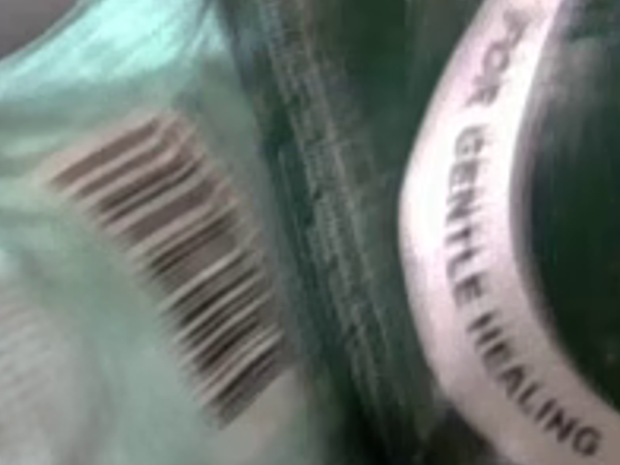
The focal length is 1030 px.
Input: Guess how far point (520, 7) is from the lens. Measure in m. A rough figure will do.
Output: 0.09 m or so.
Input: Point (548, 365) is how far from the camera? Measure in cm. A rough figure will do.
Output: I'd estimate 9 cm.
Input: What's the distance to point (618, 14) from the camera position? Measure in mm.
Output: Roughly 90 mm from the viewpoint.
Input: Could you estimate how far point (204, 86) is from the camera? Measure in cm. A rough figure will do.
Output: It's roughly 8 cm from the lens.
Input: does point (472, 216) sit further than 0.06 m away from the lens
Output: yep
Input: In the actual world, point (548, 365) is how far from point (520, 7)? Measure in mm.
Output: My estimate is 29 mm.
